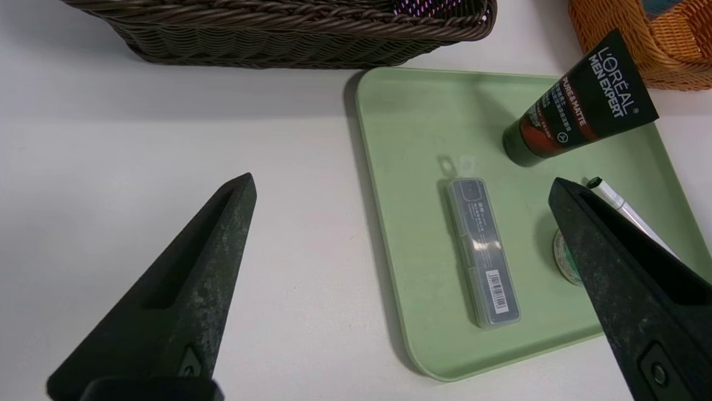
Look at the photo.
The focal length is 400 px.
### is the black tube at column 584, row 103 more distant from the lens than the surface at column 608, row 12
Nope.

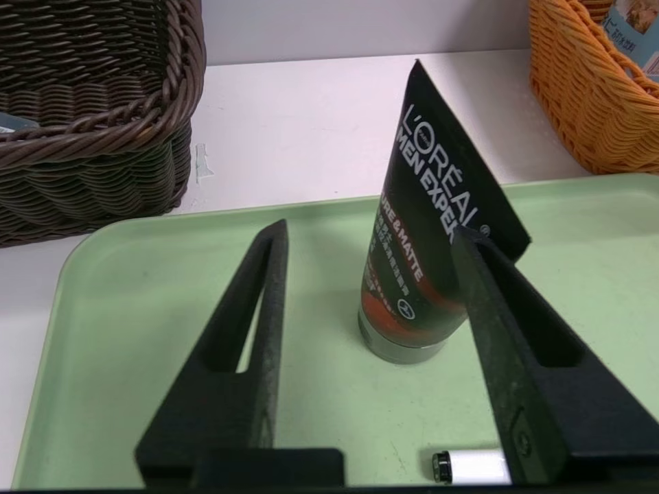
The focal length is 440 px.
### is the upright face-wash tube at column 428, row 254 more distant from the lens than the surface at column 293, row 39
Nope.

